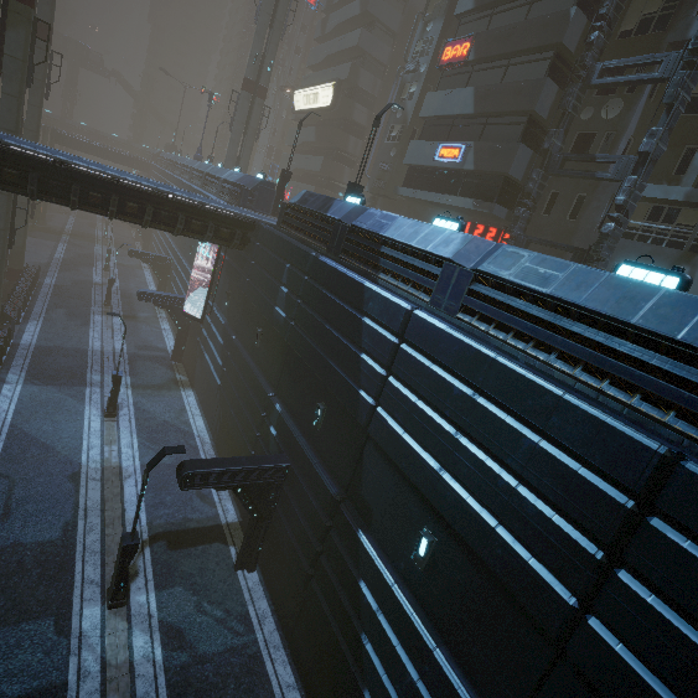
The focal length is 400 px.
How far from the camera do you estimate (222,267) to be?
78.1ft

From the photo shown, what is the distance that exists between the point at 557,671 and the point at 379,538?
4612 millimetres

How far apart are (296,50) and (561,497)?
234 feet

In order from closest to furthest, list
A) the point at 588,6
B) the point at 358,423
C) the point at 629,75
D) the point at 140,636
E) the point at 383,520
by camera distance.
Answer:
the point at 383,520 → the point at 358,423 → the point at 140,636 → the point at 629,75 → the point at 588,6

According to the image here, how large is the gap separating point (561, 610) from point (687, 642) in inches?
65.3

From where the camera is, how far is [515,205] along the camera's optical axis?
19.6 m

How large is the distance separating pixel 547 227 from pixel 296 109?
125ft

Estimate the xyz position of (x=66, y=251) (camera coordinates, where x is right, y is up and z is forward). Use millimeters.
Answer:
(-32096, 11283, 45691)

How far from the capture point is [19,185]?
15390 mm

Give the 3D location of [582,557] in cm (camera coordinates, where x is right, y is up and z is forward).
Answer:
(364, -322, 623)

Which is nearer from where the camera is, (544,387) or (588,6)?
(544,387)

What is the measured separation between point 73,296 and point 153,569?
28.5 metres

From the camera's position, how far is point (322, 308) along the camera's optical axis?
44.5 feet

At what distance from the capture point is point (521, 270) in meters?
8.29

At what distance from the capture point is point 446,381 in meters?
8.78

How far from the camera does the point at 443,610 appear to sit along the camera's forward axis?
28.1 ft

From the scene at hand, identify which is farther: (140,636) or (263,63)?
(263,63)

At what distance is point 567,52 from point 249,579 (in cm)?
2690

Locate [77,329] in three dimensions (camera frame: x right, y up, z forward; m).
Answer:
(-19.55, 1.52, 29.23)

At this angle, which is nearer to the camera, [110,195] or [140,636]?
[140,636]

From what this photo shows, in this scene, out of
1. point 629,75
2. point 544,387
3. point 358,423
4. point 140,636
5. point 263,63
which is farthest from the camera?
point 263,63

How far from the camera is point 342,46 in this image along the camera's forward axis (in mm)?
38886

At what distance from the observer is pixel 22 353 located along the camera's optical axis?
24.2 m
